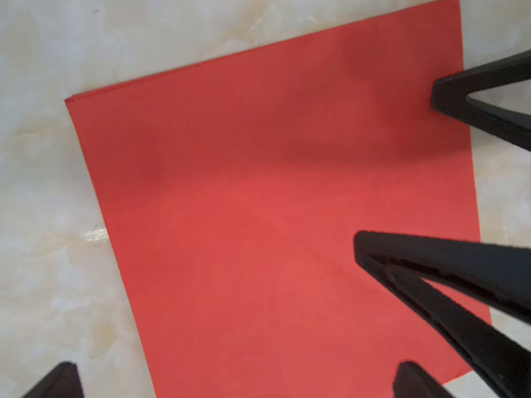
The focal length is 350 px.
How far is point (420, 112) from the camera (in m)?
0.181
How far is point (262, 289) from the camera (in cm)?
19.2
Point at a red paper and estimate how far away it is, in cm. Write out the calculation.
Position in the image: (281, 146)
Edges: (129, 299), (476, 207)
Span in pixels = √((476 − 129)² + (299 − 207)²) = 359 px
Real span ≈ 19.3 cm
Depth = focal length × real span ÷ span in pixels = 350 × 19.3 ÷ 359 = 18.8 cm
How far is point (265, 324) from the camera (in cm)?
19.6
